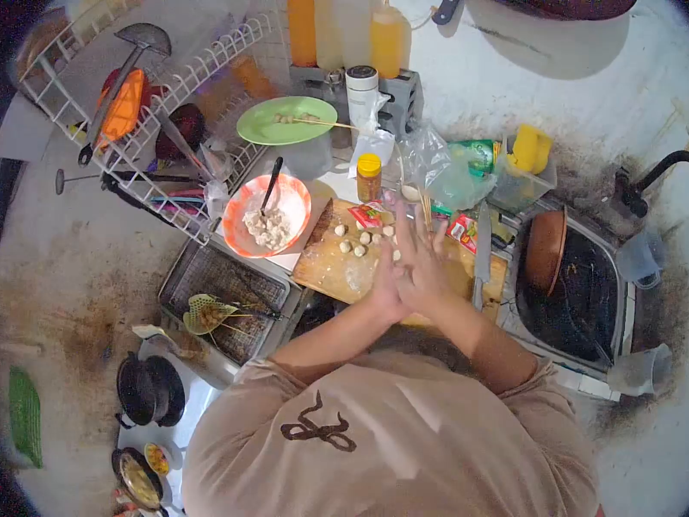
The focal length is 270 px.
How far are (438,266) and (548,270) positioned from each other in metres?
0.34

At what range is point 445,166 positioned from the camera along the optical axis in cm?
45.4

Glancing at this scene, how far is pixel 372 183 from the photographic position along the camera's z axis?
1.653ft

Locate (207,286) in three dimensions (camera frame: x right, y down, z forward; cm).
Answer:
(-45.2, 8.9, 78.4)

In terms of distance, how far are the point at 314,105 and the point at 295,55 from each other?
159 mm

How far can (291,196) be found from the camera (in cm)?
54.5

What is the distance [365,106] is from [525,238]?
469 millimetres

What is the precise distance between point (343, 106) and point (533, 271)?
0.56m

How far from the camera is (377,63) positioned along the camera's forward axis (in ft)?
1.49

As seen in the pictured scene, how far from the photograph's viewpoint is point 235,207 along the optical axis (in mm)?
514

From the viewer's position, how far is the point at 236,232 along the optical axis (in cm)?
51.9

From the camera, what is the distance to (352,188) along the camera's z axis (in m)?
0.60

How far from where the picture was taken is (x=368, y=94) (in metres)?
0.45

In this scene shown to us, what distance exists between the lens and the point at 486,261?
473 mm

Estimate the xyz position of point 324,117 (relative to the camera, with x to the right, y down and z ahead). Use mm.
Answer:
(-47, -304, 514)

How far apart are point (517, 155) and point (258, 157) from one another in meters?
0.60

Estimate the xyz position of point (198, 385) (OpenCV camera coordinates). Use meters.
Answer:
(-0.416, 0.351, 0.596)
